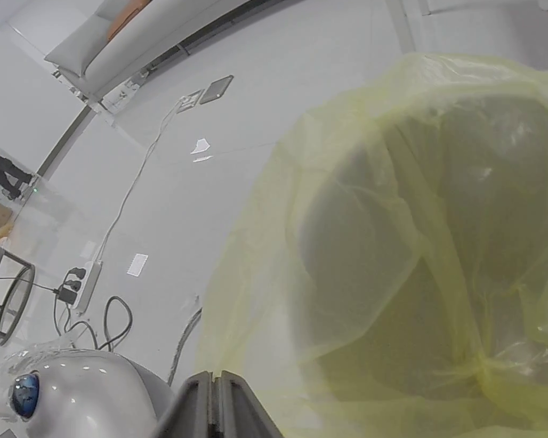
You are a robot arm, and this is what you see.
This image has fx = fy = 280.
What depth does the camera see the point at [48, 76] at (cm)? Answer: 246.0 cm
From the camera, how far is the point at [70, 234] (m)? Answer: 1.001 m
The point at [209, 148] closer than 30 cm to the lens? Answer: No
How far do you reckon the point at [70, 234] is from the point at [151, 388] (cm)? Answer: 114.4 cm
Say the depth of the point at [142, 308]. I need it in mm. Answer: 537 mm
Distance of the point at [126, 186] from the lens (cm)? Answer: 94.2 cm
